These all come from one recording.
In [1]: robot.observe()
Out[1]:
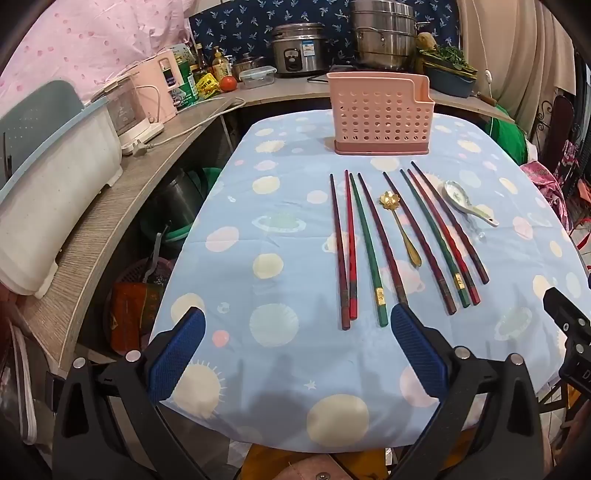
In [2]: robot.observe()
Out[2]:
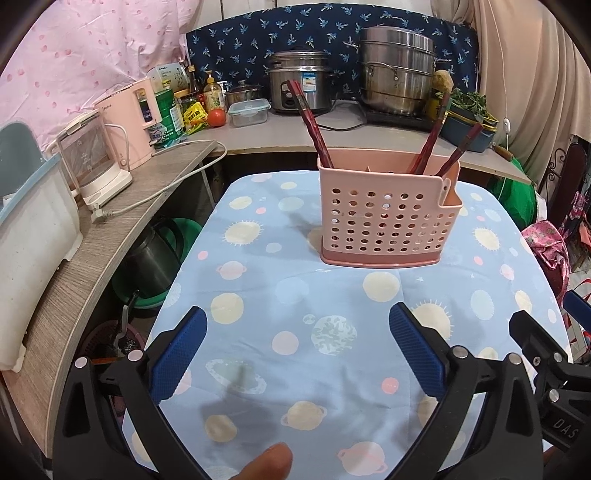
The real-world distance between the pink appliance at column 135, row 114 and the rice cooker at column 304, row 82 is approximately 55.9 centimeters.
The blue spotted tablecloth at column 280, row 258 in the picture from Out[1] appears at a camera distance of 25.9 centimeters.
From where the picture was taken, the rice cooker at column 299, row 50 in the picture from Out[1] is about 67.4 centimeters away.
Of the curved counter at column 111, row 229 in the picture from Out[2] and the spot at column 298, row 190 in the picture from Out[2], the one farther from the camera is the spot at column 298, row 190 in the picture from Out[2].
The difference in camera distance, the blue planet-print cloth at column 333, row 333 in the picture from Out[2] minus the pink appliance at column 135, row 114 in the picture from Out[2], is -19.9 centimeters.
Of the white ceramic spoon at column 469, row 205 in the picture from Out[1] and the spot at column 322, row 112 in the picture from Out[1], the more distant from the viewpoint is the spot at column 322, row 112 in the picture from Out[1].
